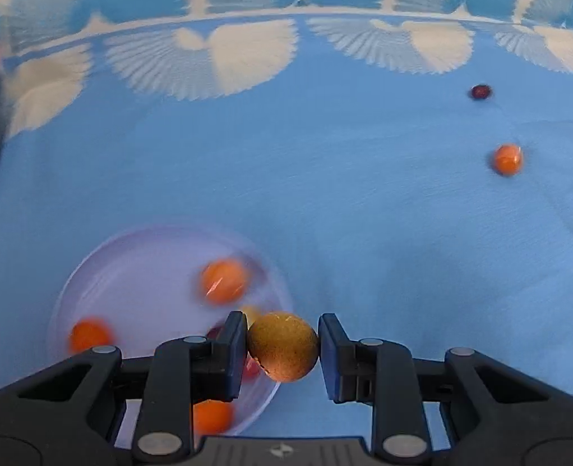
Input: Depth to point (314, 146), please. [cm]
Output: 45.6 centimetres
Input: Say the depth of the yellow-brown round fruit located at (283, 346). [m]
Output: 0.131 metres
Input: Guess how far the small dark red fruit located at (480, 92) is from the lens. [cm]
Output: 50.3 centimetres
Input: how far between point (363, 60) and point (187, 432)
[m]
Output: 0.568 metres
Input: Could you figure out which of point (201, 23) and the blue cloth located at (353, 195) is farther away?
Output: point (201, 23)
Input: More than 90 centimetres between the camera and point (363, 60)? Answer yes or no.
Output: no
